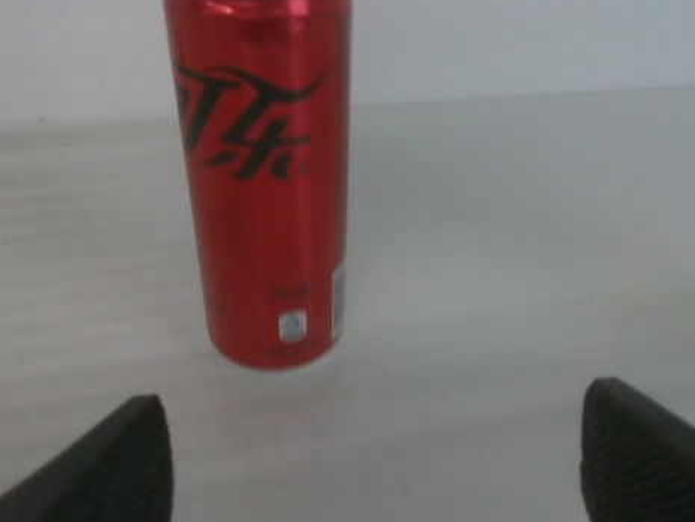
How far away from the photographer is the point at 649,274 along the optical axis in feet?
1.149

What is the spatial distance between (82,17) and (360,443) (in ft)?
1.020

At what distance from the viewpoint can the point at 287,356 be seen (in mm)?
269

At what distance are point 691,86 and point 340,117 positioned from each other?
1.470ft

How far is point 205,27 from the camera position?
188 millimetres

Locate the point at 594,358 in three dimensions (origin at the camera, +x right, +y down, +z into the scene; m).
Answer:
(0.107, 0.042, 0.294)

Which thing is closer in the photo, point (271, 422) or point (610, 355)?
point (271, 422)

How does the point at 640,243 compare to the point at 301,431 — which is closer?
the point at 301,431

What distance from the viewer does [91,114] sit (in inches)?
17.36

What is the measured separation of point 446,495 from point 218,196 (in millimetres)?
127

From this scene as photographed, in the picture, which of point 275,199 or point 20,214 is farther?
point 20,214

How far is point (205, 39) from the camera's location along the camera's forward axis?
0.623 feet

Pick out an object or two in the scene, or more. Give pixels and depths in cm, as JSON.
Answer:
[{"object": "red can", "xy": [260, 172], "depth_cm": 21.4}]

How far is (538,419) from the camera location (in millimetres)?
263

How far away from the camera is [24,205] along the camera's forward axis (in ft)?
1.242

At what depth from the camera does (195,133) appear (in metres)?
0.213

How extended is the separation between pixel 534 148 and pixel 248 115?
0.305 metres

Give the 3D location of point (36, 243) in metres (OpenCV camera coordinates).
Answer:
(-0.159, -0.009, 0.352)
